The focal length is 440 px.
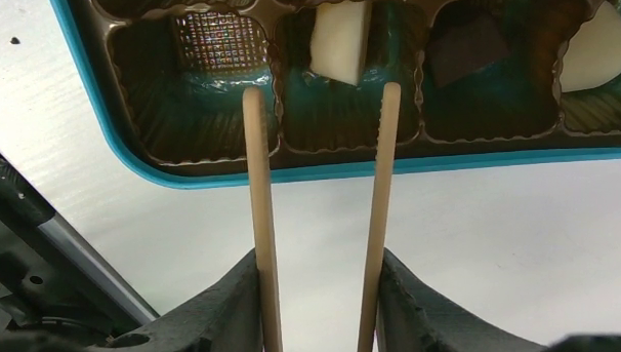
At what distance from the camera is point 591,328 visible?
270 millimetres

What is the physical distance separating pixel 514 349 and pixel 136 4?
0.394 feet

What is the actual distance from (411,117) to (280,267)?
126mm

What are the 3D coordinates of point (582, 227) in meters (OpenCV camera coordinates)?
(0.141, 0.027, 0.222)

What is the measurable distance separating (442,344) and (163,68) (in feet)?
0.412

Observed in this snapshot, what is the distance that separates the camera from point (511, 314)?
0.855 ft

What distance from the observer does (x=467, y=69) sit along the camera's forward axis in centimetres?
14.6

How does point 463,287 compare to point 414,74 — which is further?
point 463,287

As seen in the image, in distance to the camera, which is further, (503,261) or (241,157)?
(503,261)

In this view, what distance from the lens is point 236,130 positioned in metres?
0.153

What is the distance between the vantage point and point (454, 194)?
0.688 ft

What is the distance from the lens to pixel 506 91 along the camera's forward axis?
0.147m

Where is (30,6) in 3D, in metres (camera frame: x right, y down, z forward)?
(-0.098, -0.059, 0.162)

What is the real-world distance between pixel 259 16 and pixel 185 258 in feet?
0.495

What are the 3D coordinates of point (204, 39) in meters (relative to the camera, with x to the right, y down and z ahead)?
(-0.038, -0.049, 0.165)

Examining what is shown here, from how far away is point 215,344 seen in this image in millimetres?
71

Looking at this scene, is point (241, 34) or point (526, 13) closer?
point (526, 13)

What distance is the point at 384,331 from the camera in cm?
10.7

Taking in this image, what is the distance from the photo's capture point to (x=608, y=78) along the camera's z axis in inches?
6.15

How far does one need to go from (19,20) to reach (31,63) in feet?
0.052

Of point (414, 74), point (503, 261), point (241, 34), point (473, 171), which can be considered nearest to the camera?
point (414, 74)

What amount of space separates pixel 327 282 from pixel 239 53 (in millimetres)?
132

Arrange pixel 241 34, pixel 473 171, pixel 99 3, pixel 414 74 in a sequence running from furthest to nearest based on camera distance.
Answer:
pixel 473 171, pixel 241 34, pixel 414 74, pixel 99 3
